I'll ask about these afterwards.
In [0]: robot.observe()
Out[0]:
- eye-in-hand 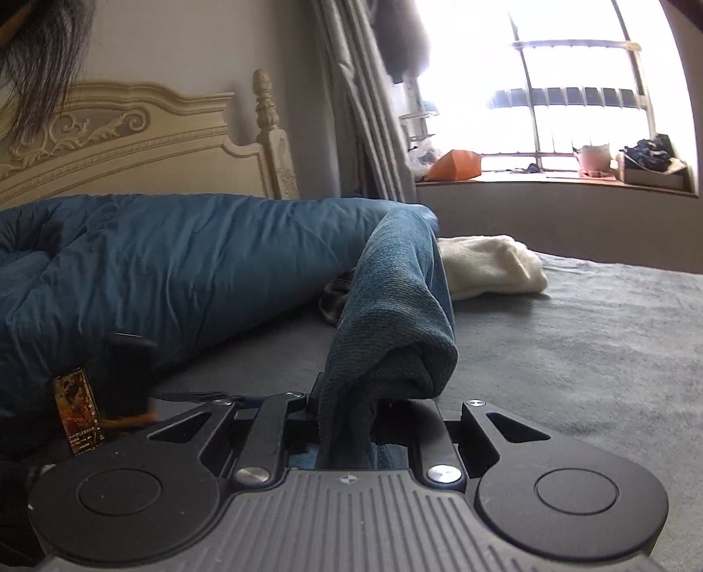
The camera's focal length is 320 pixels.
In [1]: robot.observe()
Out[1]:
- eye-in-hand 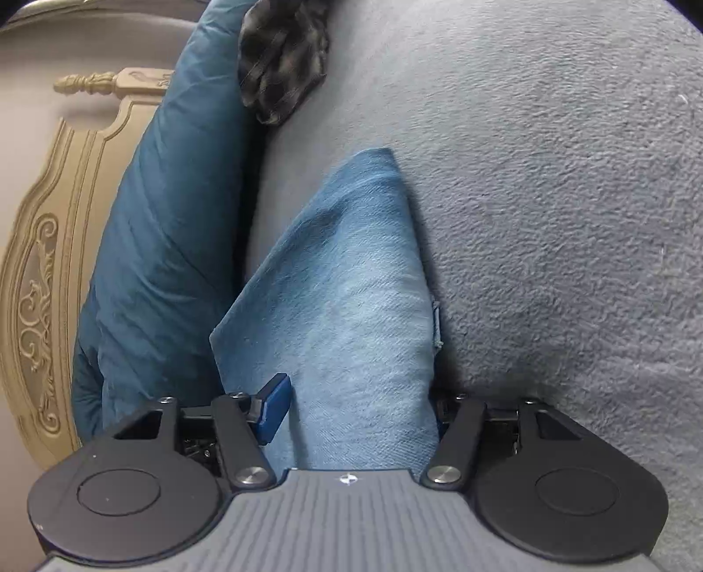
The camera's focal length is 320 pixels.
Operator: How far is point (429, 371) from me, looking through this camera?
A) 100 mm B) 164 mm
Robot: A
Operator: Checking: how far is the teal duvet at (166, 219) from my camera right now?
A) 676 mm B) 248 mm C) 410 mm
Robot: C
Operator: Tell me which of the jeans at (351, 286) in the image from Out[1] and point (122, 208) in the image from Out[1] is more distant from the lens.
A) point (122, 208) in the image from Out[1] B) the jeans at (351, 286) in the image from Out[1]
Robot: A
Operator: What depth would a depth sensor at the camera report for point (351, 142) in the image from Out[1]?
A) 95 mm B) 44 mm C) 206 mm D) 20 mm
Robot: C
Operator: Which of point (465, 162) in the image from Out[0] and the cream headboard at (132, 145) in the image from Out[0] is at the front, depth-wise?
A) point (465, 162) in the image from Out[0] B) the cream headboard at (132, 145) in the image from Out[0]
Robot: B
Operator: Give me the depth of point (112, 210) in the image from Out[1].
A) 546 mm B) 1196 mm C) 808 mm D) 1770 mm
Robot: A
